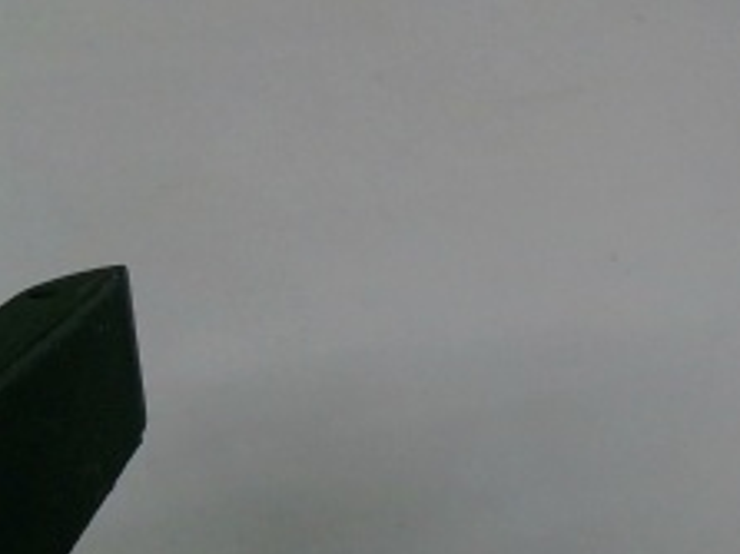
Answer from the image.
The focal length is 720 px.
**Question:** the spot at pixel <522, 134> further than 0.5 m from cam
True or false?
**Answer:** false

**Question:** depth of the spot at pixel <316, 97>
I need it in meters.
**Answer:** 0.246 m

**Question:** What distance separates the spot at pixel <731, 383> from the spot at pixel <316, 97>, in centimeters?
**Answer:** 15.7 cm

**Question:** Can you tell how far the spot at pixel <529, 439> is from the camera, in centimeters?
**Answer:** 17.1 cm

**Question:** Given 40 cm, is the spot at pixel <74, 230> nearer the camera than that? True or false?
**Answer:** true

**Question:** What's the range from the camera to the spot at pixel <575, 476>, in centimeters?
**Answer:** 16.6 cm

